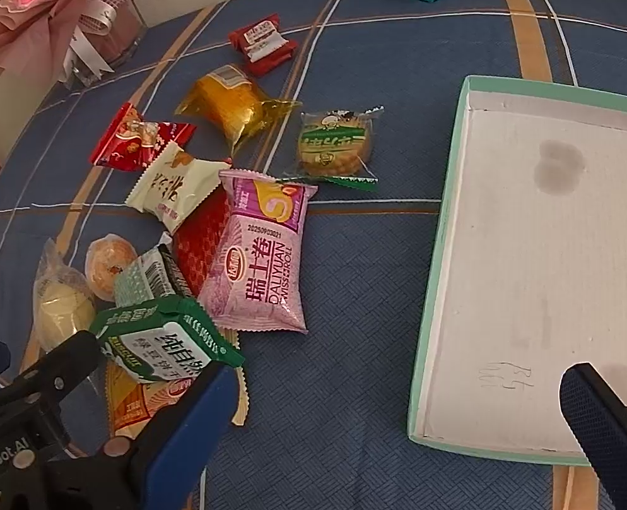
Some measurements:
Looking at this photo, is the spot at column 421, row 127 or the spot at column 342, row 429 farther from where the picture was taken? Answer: the spot at column 421, row 127
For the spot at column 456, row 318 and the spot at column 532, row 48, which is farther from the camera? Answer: the spot at column 532, row 48
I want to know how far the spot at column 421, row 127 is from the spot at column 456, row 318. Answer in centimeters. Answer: 14.3 centimeters
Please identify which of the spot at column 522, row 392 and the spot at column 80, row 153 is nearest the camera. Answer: the spot at column 522, row 392
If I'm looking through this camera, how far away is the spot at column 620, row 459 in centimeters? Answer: 5.5 centimeters
